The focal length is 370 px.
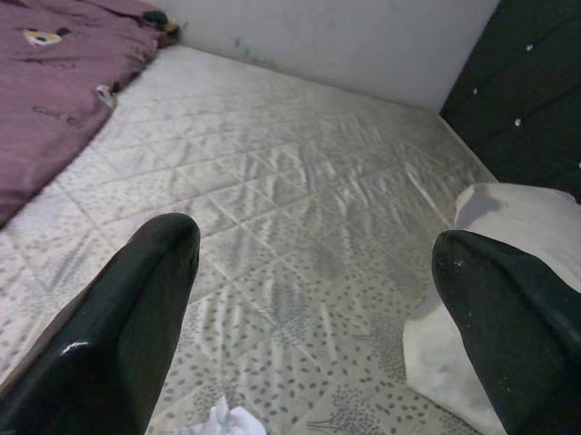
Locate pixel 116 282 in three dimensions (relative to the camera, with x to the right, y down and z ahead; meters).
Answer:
(-0.032, 0.012, 0.066)

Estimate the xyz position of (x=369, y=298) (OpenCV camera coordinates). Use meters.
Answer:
(0.125, 0.133, 0.608)

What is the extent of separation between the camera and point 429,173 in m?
1.073

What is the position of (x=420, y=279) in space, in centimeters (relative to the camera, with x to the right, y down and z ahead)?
(23.5, 11.5, 68.5)

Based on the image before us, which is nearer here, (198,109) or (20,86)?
(20,86)

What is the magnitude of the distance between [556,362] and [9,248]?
61.2cm

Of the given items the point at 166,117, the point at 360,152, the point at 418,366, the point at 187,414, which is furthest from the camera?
the point at 360,152

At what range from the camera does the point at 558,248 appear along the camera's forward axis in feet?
1.861

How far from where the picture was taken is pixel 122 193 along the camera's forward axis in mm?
641

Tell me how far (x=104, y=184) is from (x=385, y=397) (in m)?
0.565

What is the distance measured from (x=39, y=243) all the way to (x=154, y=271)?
21.82 inches

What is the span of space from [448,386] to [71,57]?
1.090 metres

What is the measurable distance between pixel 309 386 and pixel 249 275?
0.189 m

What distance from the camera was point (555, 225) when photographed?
2.071 ft

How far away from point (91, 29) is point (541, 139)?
53.16 inches

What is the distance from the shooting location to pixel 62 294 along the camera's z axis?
0.465 m

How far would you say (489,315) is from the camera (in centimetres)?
7.8

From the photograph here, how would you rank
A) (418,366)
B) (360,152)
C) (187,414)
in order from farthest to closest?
(360,152) → (418,366) → (187,414)

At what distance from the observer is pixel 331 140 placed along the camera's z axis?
105.7 cm

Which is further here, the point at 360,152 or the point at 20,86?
the point at 360,152

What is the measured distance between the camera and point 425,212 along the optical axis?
0.890 meters

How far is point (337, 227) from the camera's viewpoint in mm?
737

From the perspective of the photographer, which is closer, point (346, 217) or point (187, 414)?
point (187, 414)
